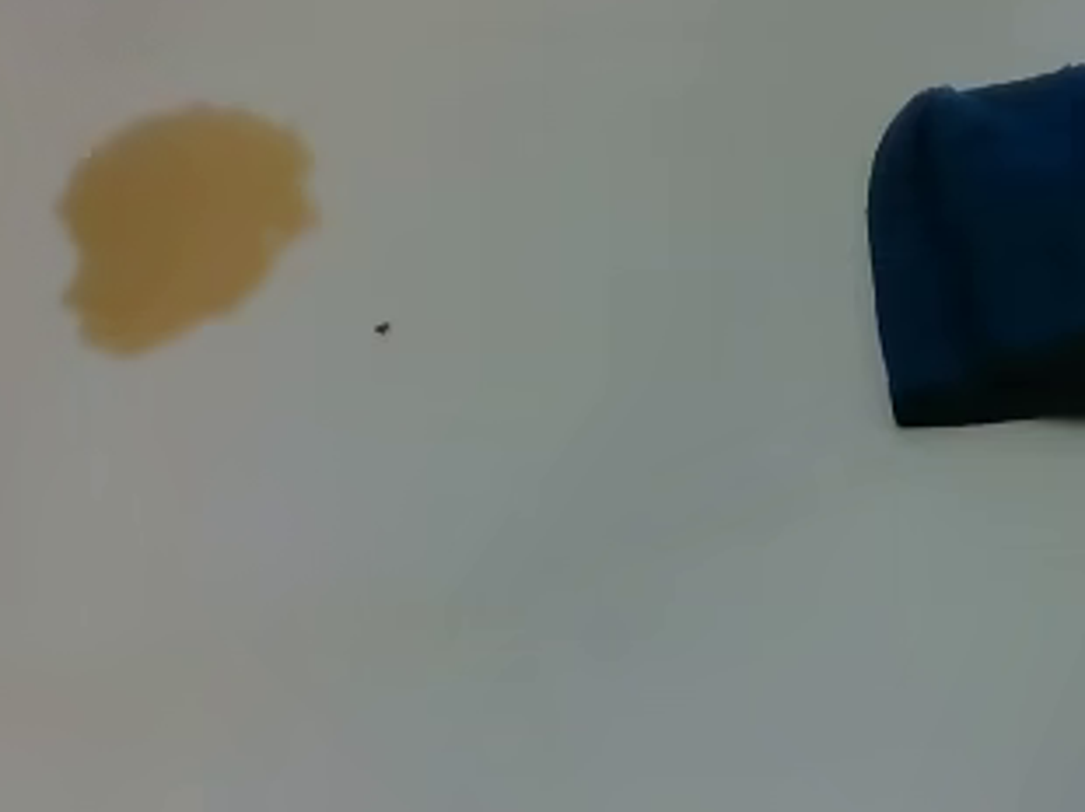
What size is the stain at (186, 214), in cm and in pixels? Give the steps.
Actual size ≈ 7.3 cm
Edge pixels: (77, 267), (308, 157)
Size in pixels = √((308 - 77)² + (267 - 157)²) = 256 px
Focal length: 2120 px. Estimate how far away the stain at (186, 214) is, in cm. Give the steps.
Depth = focal length × actual size / size in pixels = 2120 × 7.3 / 256 = 60.5 cm
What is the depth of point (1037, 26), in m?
0.661
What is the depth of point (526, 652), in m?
0.541
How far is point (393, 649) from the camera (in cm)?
54.2
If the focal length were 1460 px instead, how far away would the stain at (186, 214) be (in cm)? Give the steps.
Depth = focal length × actual size / size in pixels = 1460 × 7.3 / 256 = 41.6 cm
